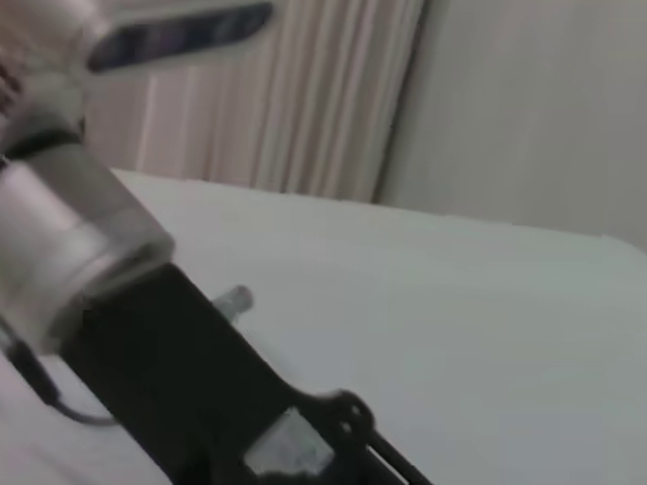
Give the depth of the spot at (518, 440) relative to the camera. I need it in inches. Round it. 19 inches
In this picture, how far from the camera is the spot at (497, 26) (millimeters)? 1490 millimeters
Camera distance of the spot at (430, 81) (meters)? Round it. 1.76 meters
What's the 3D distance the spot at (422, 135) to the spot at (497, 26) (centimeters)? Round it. 33 centimeters
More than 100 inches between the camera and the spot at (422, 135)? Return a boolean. false
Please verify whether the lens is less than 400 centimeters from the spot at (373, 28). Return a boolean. true
